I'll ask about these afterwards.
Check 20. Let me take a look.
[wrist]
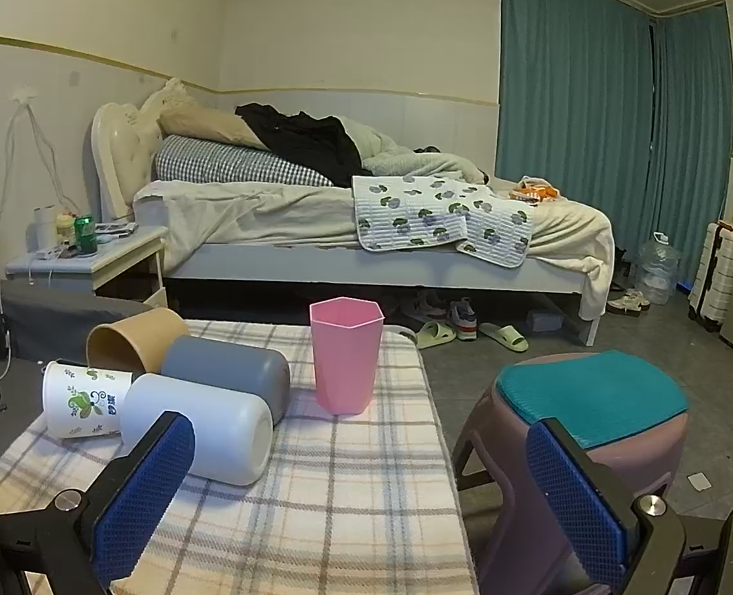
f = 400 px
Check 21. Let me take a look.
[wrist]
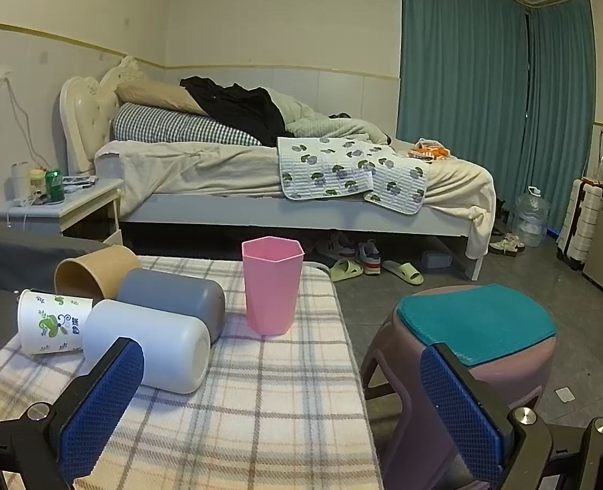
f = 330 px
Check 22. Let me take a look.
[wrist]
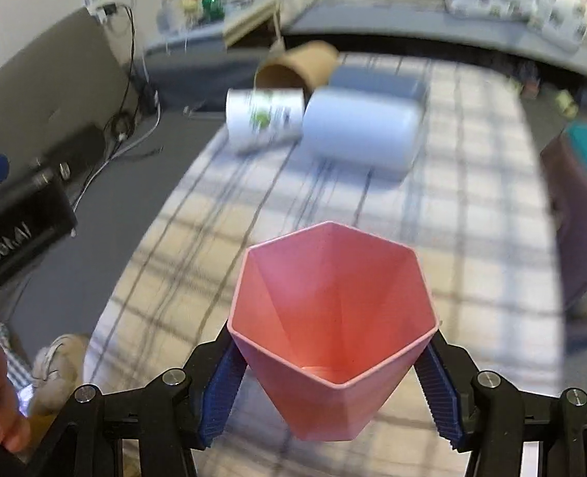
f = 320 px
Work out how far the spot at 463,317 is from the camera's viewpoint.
0.21 meters

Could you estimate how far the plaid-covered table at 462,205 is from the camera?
0.26 meters

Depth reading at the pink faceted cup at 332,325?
0.14 meters

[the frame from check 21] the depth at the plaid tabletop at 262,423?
0.24 meters

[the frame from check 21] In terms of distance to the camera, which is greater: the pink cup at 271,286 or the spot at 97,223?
The spot at 97,223

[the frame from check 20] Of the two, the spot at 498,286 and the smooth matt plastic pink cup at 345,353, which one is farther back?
The spot at 498,286

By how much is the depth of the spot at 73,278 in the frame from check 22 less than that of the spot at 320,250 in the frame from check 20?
0.83 meters

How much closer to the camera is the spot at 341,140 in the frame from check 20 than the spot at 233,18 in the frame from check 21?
0.71 meters

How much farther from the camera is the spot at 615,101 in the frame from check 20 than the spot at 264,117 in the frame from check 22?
2.28 meters

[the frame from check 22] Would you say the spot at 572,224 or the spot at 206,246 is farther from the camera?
The spot at 572,224

